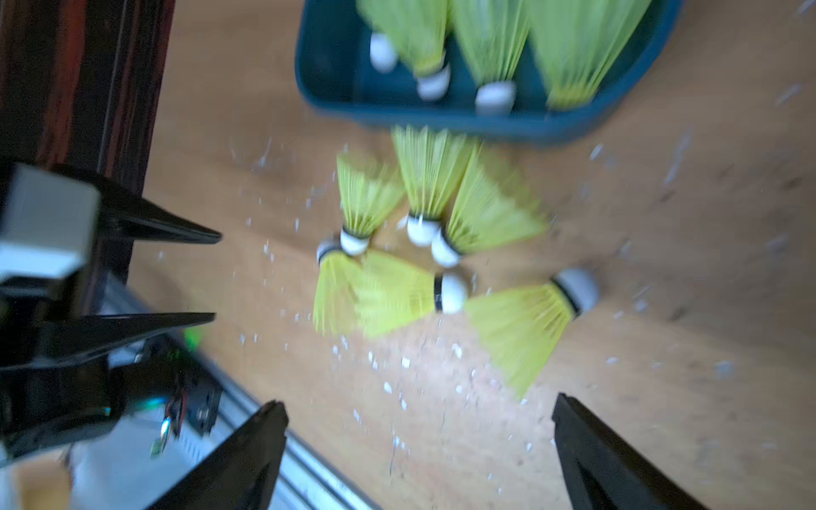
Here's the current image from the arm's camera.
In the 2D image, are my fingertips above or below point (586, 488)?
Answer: Above
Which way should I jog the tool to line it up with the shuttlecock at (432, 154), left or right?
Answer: Right
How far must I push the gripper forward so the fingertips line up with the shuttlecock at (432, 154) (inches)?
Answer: 5.4 inches
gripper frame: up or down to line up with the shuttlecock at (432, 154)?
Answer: Up
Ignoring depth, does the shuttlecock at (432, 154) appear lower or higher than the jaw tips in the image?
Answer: Higher
